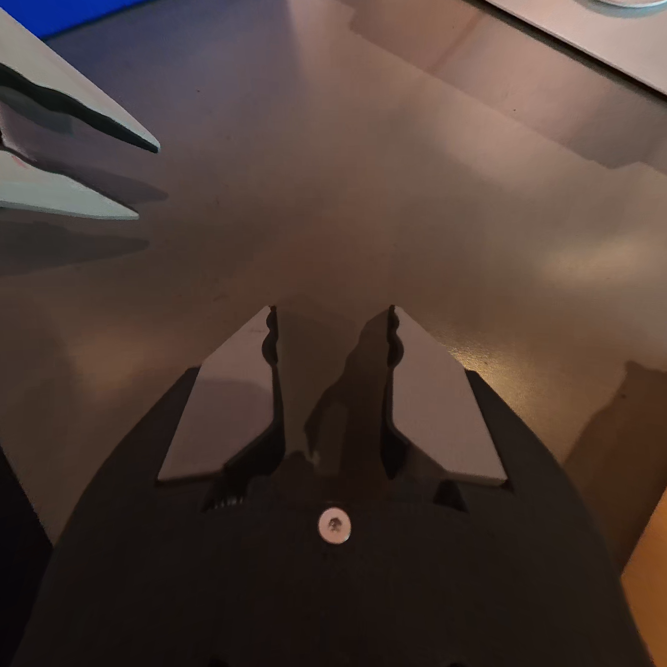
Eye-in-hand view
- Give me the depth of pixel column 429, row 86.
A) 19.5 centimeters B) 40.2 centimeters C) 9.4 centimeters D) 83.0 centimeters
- A
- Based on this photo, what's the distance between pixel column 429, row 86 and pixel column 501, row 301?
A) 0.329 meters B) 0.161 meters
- B
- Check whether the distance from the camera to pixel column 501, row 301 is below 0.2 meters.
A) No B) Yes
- B
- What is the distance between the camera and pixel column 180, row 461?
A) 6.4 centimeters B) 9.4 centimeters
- A
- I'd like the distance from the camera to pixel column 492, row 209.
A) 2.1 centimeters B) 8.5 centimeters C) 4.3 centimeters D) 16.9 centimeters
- D
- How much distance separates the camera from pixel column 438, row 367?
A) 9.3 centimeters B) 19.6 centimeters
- A
